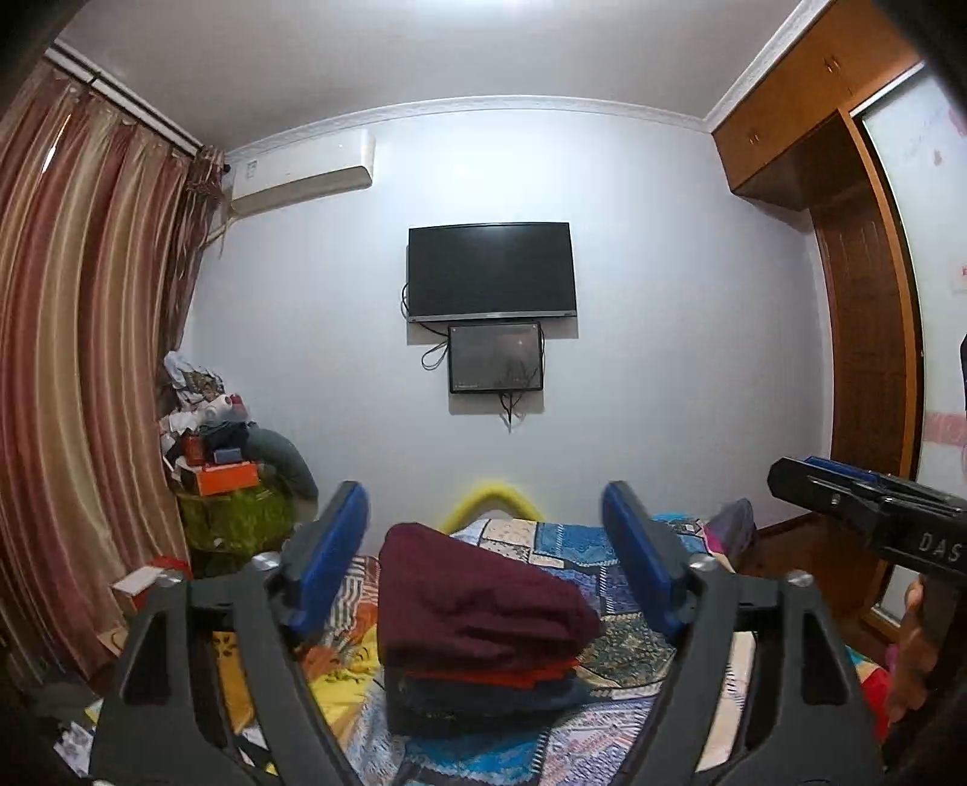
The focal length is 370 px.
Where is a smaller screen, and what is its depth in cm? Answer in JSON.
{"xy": [496, 356], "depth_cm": 154.3}
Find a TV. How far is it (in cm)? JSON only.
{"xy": [489, 272], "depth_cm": 153.6}
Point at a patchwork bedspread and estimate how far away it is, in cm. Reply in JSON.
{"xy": [575, 544], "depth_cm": 88.1}
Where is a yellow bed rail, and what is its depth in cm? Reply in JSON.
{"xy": [489, 496], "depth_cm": 160.7}
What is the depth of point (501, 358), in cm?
154.3
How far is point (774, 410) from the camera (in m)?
1.595
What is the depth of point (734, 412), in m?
1.602
